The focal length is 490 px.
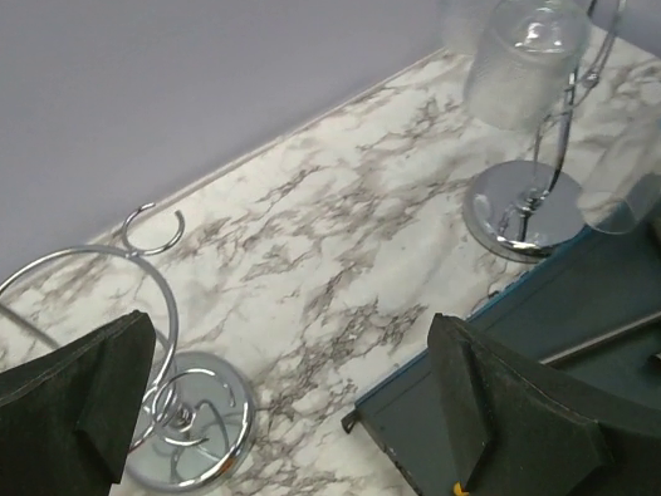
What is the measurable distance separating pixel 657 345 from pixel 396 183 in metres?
0.344

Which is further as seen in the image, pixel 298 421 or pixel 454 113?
pixel 454 113

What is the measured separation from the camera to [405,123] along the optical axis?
0.726 m

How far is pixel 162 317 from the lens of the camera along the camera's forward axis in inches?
22.59

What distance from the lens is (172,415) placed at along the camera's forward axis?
469 mm

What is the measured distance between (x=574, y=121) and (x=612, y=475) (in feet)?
2.430

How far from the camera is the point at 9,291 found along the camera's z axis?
609mm

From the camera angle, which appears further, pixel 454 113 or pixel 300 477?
pixel 454 113

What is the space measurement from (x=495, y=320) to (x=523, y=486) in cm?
43.1

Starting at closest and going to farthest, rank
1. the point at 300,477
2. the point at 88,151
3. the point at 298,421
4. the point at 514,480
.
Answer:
the point at 514,480 → the point at 300,477 → the point at 298,421 → the point at 88,151

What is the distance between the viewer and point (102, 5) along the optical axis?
0.477 metres

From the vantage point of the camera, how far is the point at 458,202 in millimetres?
638

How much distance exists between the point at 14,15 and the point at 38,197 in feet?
0.681

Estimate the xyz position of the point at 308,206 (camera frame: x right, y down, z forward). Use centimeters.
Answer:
(-2.9, -5.4, 65.1)

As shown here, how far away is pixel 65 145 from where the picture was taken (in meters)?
0.547

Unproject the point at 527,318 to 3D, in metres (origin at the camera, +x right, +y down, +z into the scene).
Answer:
(0.196, 0.071, 0.496)

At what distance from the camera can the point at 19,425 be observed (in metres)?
0.080

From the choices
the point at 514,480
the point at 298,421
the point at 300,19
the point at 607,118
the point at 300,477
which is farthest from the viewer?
the point at 607,118

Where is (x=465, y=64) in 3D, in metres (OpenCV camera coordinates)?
(0.212, -0.289, 0.790)

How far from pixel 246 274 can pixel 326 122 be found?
0.277 metres

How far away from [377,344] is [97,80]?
1.362 feet

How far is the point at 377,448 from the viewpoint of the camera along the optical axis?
1.565 feet

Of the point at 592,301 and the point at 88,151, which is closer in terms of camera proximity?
the point at 592,301
